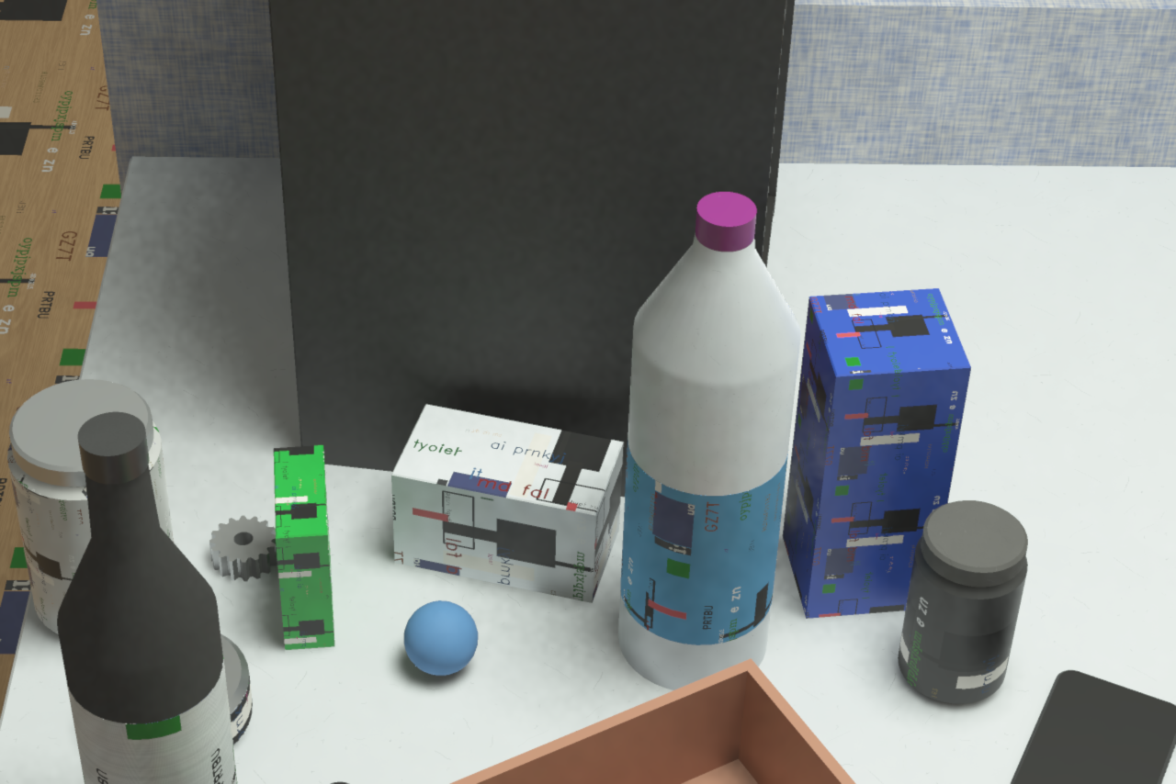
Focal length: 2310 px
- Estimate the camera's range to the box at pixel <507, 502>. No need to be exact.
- Estimated at 1.3 m.
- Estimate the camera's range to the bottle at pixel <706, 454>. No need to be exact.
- The bottle at pixel <706, 454> sits about 1.2 m away.
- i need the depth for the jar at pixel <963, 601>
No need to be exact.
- Estimated at 1.3 m.
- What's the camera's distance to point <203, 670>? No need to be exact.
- About 1.1 m from the camera.
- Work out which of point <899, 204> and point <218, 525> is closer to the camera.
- Point <218, 525>, by the look of it.
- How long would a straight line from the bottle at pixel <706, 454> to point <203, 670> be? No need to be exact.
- roughly 0.3 m
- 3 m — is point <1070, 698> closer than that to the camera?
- Yes.
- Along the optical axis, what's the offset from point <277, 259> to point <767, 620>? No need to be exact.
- I'd say -0.3 m.
